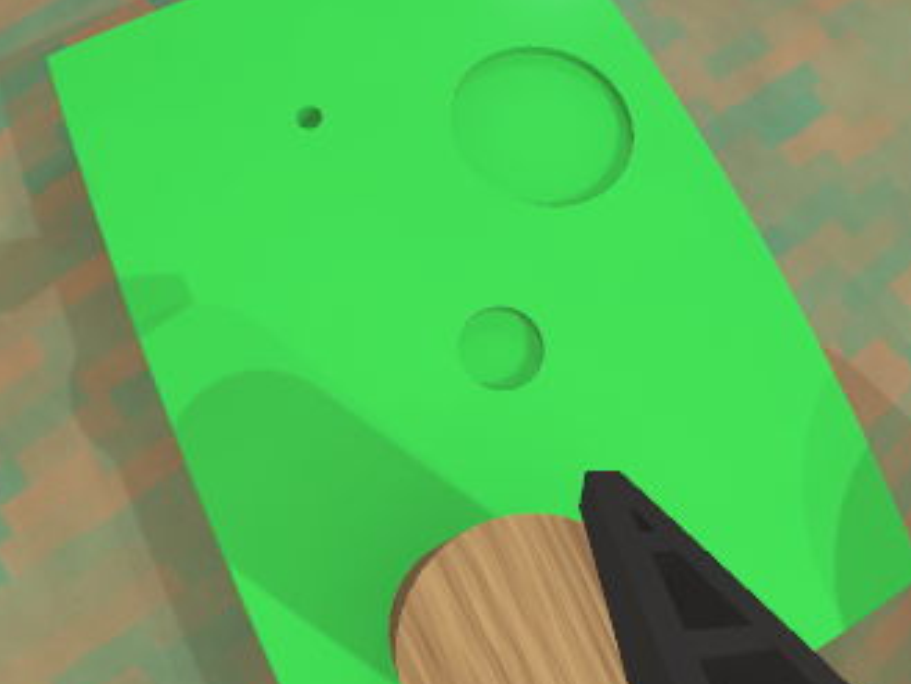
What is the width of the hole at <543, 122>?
4 centimetres.
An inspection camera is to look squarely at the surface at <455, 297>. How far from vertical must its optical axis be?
0 deg.
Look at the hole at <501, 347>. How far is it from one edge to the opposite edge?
2 centimetres.
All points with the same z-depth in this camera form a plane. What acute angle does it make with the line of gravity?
73 deg.
